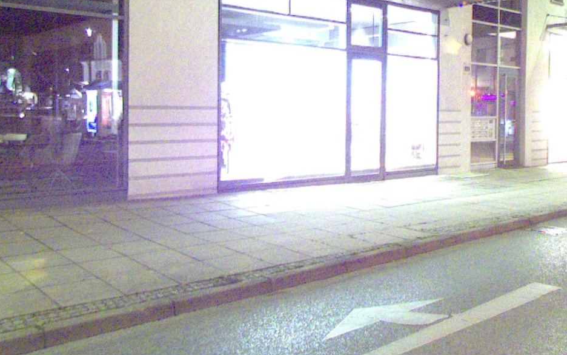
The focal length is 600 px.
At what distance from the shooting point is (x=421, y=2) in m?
12.9

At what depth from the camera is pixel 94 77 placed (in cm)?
1129

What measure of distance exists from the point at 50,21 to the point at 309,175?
20.6 feet

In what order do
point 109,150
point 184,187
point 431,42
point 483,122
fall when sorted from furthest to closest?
point 483,122 → point 431,42 → point 109,150 → point 184,187

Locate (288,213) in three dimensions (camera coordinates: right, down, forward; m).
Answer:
(0.05, 0.46, 8.26)

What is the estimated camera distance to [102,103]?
410 inches

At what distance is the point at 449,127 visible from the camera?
13.8 metres

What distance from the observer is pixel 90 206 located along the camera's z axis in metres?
7.92

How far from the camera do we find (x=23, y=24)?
12.8m

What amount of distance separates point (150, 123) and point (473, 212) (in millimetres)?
4815

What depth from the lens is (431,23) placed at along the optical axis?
535 inches

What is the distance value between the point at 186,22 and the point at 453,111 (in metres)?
7.29

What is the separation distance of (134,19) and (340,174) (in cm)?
499

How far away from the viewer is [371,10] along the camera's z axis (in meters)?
13.9

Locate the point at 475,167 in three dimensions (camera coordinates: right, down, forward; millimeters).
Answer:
(4611, -247, 14844)

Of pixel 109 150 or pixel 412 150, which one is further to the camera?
pixel 412 150

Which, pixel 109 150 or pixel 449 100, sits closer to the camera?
pixel 109 150

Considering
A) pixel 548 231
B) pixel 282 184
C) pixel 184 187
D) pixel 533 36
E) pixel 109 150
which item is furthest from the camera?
pixel 533 36

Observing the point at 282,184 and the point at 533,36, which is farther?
the point at 533,36

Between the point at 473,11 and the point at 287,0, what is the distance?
4.66m

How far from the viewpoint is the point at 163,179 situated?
9026 millimetres

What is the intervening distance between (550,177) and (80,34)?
34.4 ft

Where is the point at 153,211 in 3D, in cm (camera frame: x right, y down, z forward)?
(-172, 42, 790)
